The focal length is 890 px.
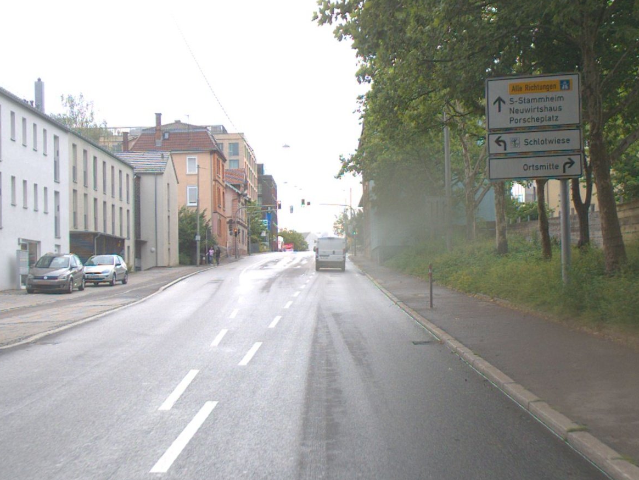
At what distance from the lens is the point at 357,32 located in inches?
495

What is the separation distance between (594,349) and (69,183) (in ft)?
131

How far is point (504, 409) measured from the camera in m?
8.63

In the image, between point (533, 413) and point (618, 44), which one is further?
point (618, 44)

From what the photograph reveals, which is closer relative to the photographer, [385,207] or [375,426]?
[375,426]

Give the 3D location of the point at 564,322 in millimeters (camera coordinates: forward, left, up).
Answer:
(16260, -4534, -1449)

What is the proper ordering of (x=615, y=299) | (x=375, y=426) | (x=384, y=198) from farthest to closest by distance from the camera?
1. (x=384, y=198)
2. (x=615, y=299)
3. (x=375, y=426)

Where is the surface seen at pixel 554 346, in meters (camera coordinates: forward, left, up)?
(12.59, -3.37, -1.45)

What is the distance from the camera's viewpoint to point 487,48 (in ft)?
69.6

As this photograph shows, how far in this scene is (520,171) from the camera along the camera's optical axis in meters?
18.8

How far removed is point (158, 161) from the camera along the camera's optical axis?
77.7 meters

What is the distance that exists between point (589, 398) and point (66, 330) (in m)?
12.0

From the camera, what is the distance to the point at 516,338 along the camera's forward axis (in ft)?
46.1

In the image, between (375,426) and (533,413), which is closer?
(375,426)

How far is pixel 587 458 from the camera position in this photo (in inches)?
266

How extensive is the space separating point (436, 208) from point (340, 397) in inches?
1460

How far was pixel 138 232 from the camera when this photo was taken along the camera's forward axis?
75.4 metres

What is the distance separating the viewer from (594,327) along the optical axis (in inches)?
579

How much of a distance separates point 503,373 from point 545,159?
9153 millimetres

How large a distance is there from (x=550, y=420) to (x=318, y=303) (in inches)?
697

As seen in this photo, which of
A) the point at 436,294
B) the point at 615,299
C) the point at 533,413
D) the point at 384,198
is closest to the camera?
the point at 533,413

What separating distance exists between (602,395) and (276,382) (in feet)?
12.3

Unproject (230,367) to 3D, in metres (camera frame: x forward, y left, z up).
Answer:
(11.80, 1.18, -1.60)
